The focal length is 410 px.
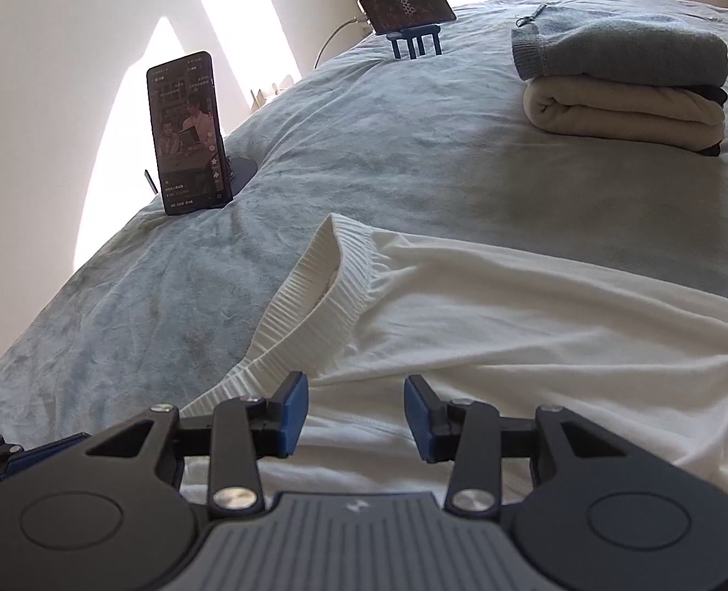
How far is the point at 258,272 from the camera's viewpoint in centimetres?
28.0

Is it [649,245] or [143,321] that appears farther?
[143,321]

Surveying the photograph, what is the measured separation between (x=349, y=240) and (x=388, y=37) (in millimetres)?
539

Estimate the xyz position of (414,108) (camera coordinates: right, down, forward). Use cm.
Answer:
(5.6, -20.5, 41.1)

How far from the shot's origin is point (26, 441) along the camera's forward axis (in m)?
0.201

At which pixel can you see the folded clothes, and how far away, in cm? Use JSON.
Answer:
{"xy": [623, 88], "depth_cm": 25.5}

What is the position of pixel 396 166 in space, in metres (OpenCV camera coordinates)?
(0.028, -0.111, 0.336)

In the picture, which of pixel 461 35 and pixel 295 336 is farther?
pixel 461 35

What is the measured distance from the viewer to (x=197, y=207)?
0.393 metres

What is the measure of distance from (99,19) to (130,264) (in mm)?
944

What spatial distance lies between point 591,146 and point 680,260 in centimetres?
14.0

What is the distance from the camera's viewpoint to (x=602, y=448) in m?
0.068

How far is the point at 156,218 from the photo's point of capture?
1.285 ft

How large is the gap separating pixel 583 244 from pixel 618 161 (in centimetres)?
10.8

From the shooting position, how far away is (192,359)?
0.238 meters

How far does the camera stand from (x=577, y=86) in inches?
10.78

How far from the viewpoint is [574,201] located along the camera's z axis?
0.809 feet

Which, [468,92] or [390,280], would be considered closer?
[390,280]
